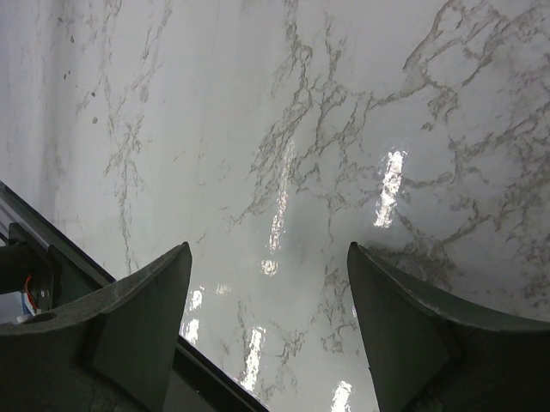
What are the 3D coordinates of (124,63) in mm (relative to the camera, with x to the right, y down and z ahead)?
(-126, -122, 282)

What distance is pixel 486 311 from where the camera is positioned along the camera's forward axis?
7.8 centimetres

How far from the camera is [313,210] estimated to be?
167 millimetres

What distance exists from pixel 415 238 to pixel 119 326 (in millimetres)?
111

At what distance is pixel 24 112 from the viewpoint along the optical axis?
47.4 cm

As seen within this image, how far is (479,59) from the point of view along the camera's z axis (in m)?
0.12

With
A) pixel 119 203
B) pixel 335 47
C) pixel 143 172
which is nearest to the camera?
pixel 335 47

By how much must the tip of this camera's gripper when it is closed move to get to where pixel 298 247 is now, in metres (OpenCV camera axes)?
(0.015, 0.000, 0.024)

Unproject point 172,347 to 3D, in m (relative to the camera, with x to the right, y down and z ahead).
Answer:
(-0.037, 0.051, 0.122)

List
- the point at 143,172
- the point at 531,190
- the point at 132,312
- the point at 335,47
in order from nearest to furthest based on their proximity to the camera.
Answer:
1. the point at 132,312
2. the point at 531,190
3. the point at 335,47
4. the point at 143,172

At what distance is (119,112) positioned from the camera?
0.953ft

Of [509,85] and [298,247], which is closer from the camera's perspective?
[509,85]

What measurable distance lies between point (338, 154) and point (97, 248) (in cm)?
28.0

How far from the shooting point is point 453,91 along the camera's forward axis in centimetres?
12.4

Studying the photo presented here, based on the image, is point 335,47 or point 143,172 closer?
point 335,47

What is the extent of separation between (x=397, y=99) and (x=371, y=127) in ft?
0.05

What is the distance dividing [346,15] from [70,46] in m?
0.33

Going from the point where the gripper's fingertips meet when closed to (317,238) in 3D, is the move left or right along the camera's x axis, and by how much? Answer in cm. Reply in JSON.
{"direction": "right", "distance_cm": 2.4}

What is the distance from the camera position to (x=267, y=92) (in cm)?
18.2

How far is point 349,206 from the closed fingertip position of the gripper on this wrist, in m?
0.04

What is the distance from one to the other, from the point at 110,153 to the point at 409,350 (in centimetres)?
30.0

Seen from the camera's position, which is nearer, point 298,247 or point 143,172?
point 298,247

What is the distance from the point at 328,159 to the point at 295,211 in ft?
0.11

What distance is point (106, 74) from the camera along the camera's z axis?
0.30 m

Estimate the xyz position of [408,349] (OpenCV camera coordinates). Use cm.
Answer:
(3.5, 3.7, 8.6)

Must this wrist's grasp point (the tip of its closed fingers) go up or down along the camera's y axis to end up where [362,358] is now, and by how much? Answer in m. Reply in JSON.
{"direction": "down", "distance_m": 0.049}

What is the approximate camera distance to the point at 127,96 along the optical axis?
0.28 meters
